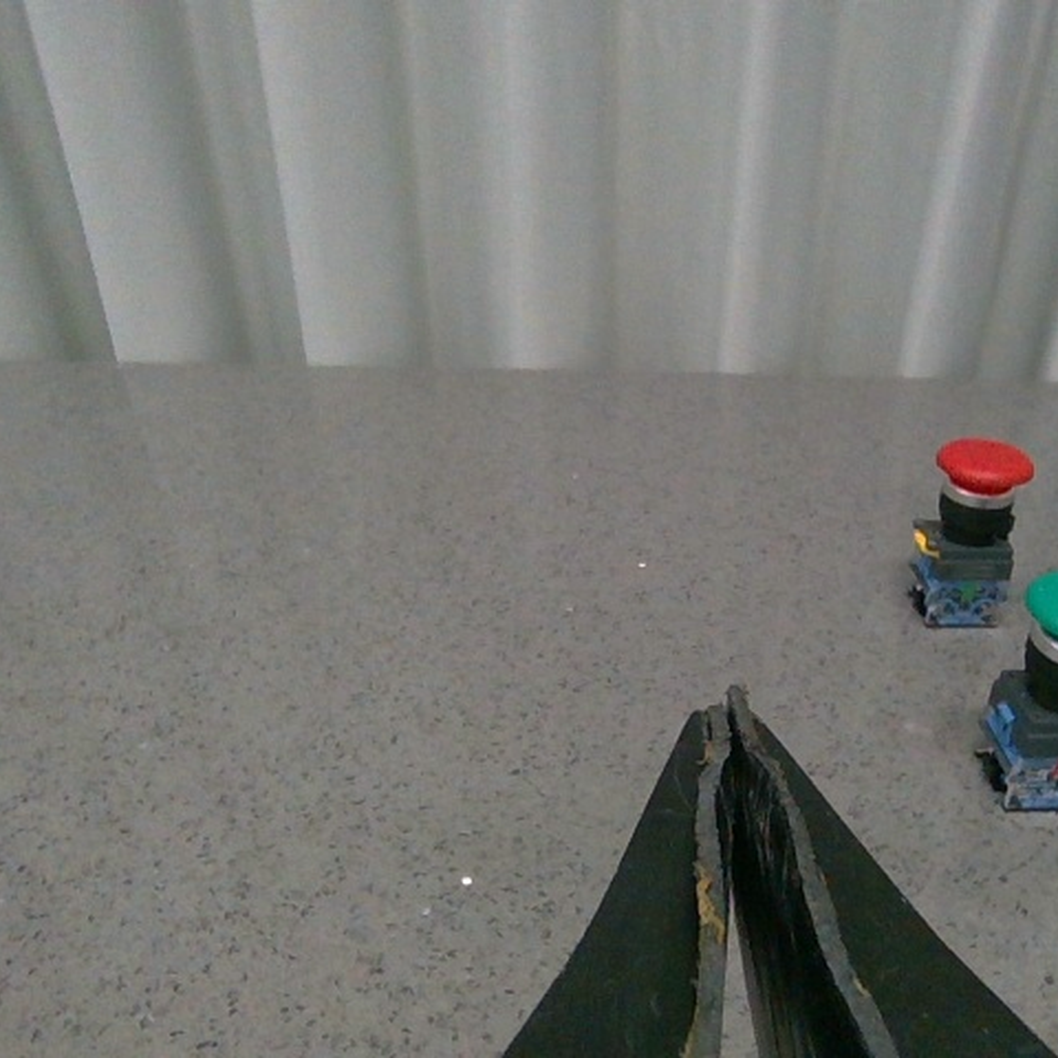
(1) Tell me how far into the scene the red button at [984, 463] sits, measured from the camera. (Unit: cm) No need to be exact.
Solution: 35 cm.
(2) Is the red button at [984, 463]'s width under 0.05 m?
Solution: Yes.
